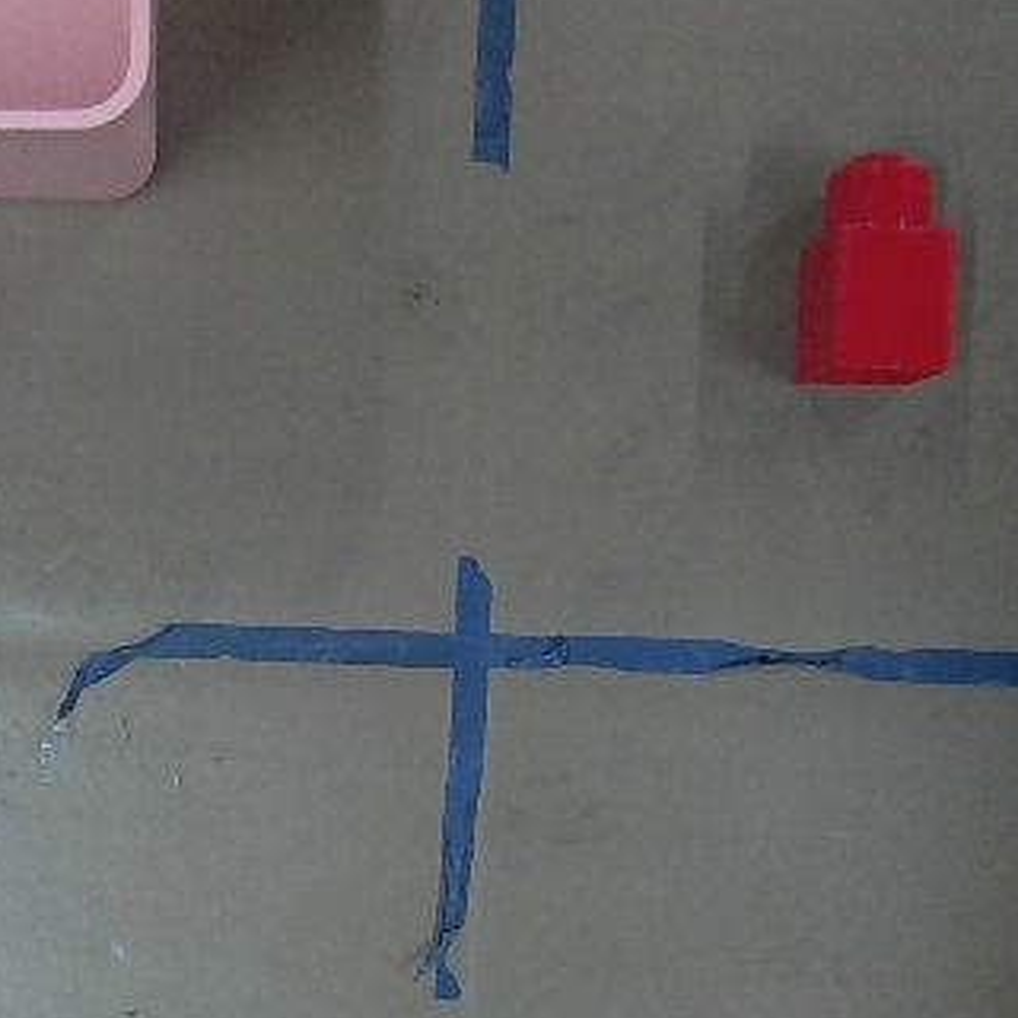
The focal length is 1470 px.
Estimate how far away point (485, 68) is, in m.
0.406
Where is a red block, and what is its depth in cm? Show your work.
Pixel: (876, 322)
Edge pixels: (874, 383), (884, 154)
Apparent span = √((884 − 874)² + (383 − 154)²) = 229 px
Actual span ≈ 6.1 cm
Distance = focal length × actual span ÷ apparent span = 1470 × 6.1 ÷ 229 = 39.2 cm
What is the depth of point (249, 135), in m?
0.408
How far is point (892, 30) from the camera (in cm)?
40.5
